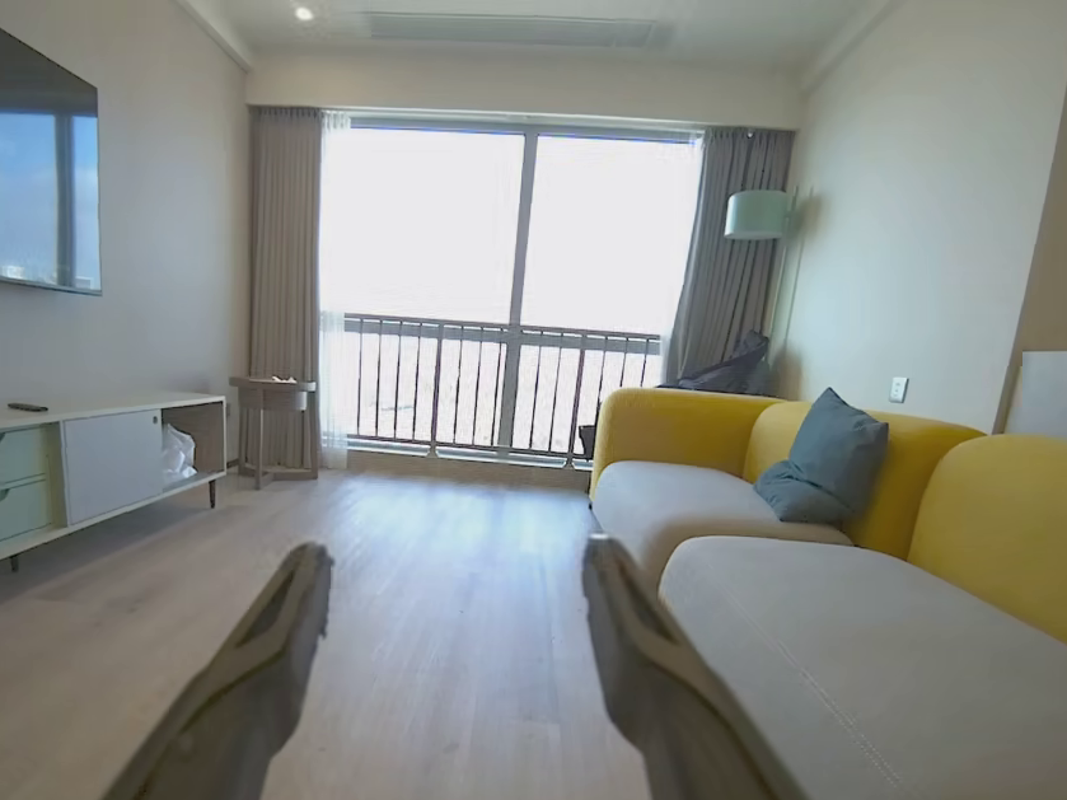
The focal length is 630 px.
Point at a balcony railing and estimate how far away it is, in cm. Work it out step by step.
Pixel: (478, 386)
Opposite edges: (495, 451), (504, 325)
Apparent size = √((504 − 495)² + (451 − 325)²) = 126 px
True size ≈ 72.4 cm
Depth = focal length × true size / apparent size = 630 × 72.4 / 126 = 362.0 cm
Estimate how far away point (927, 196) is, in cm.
202.6
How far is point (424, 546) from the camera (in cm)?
242.7
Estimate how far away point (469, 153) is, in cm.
342.4
